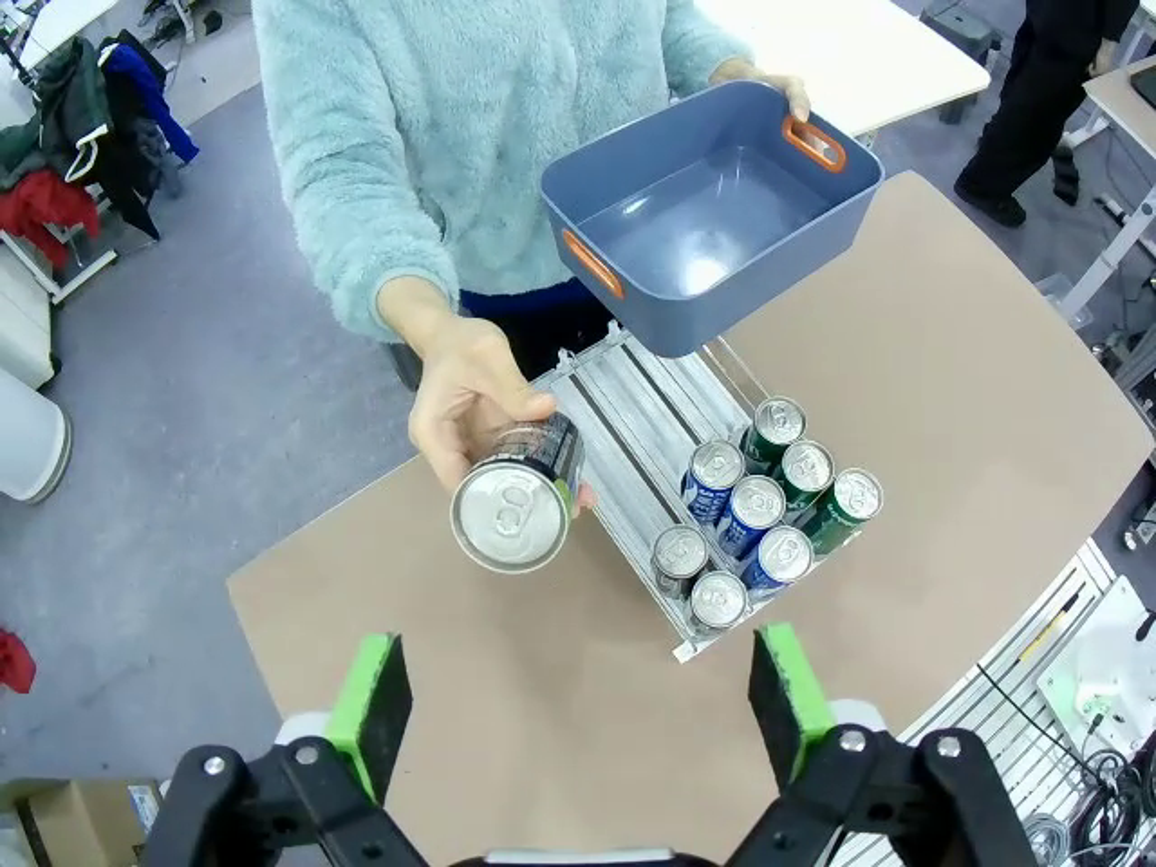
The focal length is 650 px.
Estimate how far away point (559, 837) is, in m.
0.605
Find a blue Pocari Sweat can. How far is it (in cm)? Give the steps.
Position in the image: (716, 470)
Edges: (689, 469), (730, 490)
Size in the image = sqrt((730 - 689)^2 + (490 - 469)^2) = 46 px
Actual size ≈ 4.2 cm
Distance = focal length * actual size / size in the image = 650 * 4.2 / 46 = 59.3 cm
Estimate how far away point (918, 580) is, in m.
0.672
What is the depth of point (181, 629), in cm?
159.7
